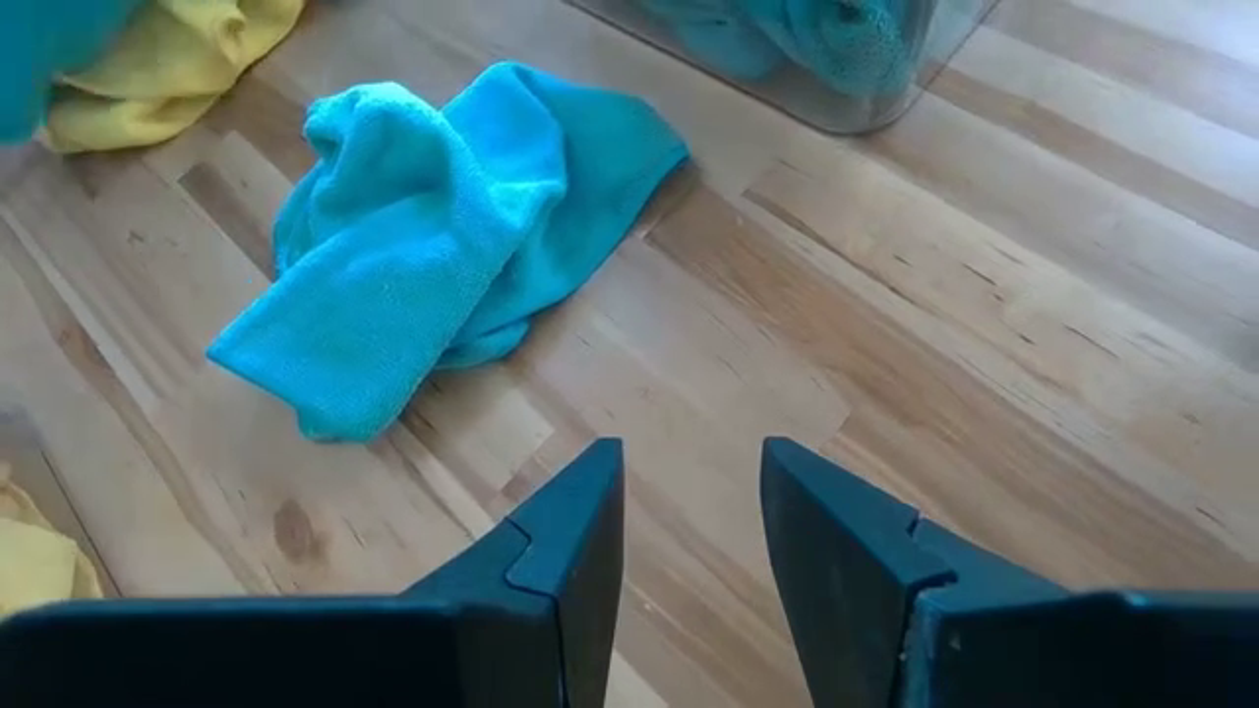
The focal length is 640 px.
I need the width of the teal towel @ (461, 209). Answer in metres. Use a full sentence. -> The true width of the teal towel @ (461, 209) is 0.187 metres.
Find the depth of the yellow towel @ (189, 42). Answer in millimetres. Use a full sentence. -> The yellow towel @ (189, 42) sits 367 millimetres from the camera.
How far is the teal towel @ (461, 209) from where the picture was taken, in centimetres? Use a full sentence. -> In this image, the depth of the teal towel @ (461, 209) is roughly 25.2 centimetres.
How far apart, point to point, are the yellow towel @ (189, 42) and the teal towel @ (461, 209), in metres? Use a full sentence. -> Taking depth into account, the yellow towel @ (189, 42) and the teal towel @ (461, 209) are 0.255 metres apart.
